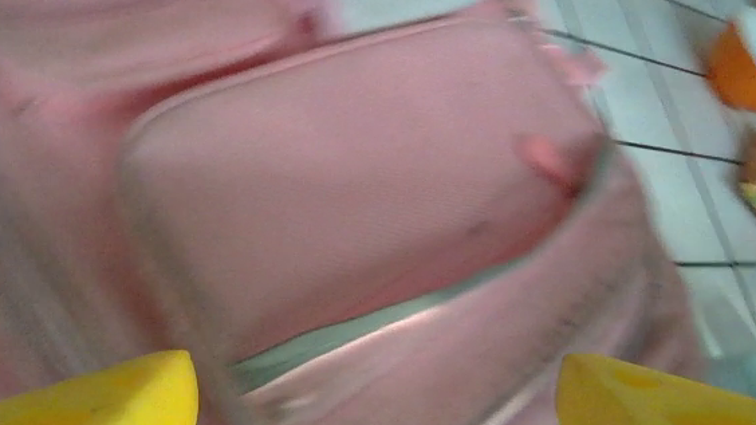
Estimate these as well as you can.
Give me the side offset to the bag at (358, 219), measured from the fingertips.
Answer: left by 0.5 centimetres
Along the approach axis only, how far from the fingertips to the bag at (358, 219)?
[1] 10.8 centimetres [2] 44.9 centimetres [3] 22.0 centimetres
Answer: 1
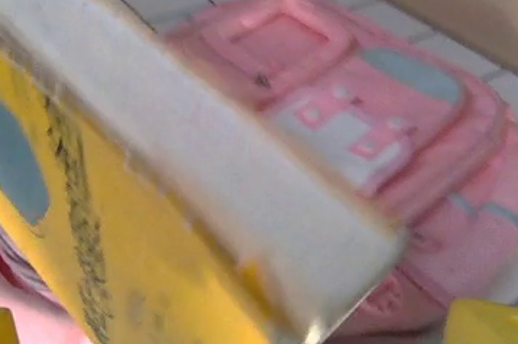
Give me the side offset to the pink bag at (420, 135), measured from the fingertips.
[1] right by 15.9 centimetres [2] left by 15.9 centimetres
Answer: 1
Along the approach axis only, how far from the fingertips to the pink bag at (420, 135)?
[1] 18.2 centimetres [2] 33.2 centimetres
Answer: 2
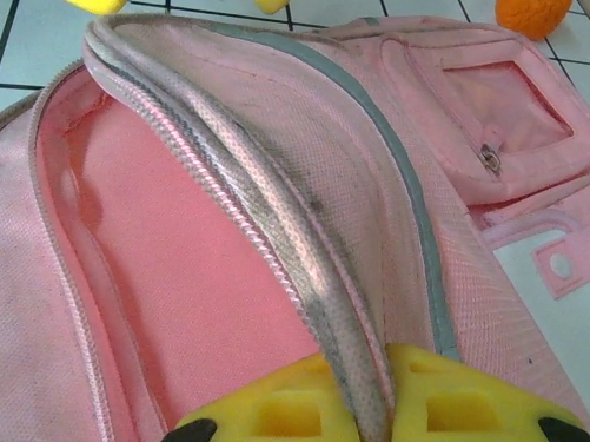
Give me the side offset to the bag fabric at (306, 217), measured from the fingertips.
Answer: left by 1.1 centimetres
